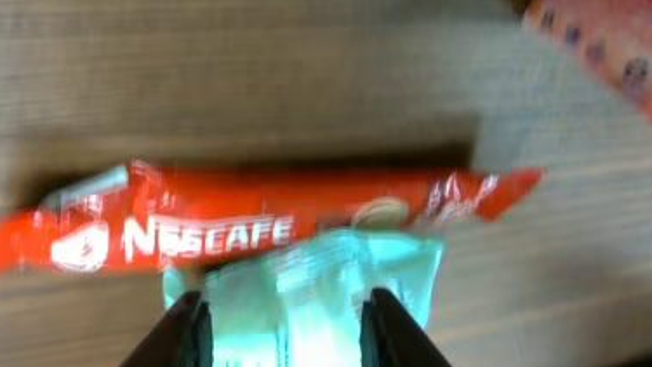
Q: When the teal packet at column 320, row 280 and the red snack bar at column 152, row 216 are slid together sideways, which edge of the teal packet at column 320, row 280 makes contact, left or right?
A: Left
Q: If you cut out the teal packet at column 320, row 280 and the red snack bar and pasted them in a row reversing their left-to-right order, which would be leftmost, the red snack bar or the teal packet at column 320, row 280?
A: The teal packet
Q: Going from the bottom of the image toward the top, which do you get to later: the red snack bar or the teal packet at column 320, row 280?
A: The red snack bar
